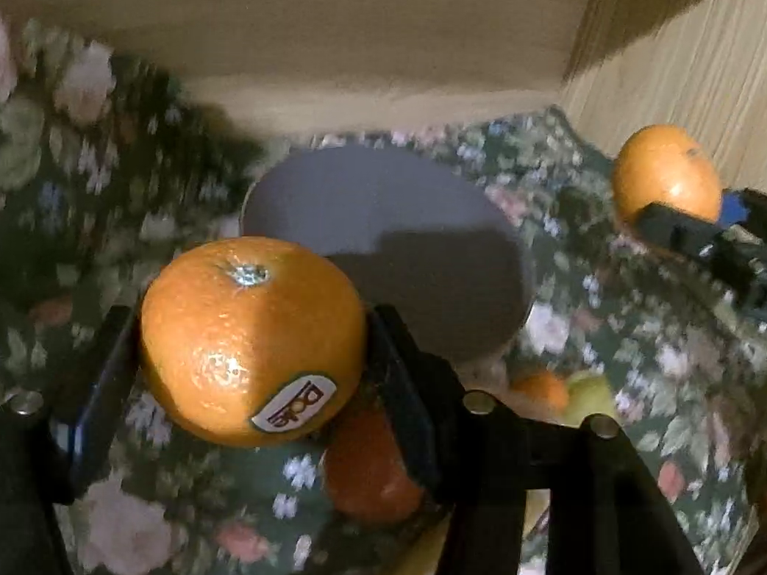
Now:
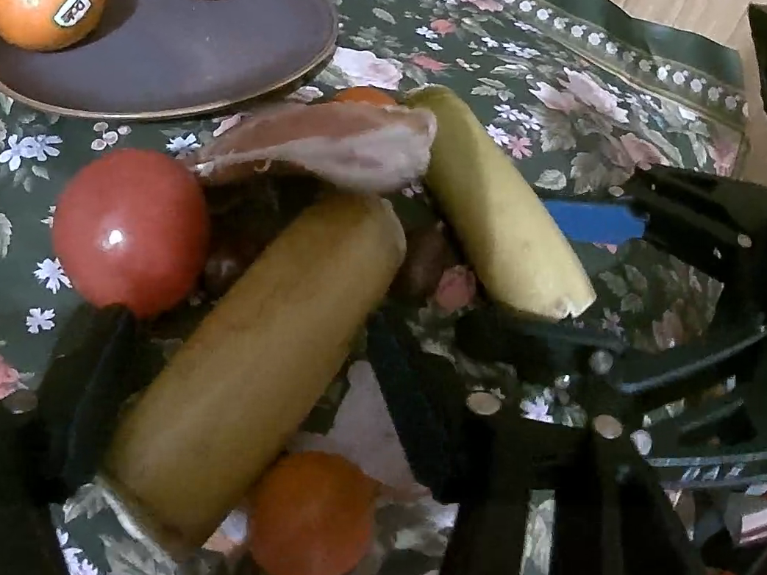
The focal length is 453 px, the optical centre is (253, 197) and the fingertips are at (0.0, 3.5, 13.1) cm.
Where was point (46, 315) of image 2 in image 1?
[290, 503]
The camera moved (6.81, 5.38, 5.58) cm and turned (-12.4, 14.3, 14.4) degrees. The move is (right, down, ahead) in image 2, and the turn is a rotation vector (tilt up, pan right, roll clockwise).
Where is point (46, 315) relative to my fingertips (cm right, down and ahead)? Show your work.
Same point in image 1: (290, 503)
Lens distortion: too large to triangulate
Depth ≈ 13.3 cm
Right of the camera ≈ -6.7 cm
Down from the camera ≈ 3.9 cm
Offset = (right, down, depth) − fingertips = (-6.7, 3.9, 13.3) − (0.0, 3.5, 13.1) = (-6.7, 0.4, 0.2) cm
Is that point where the fingertips would close? no
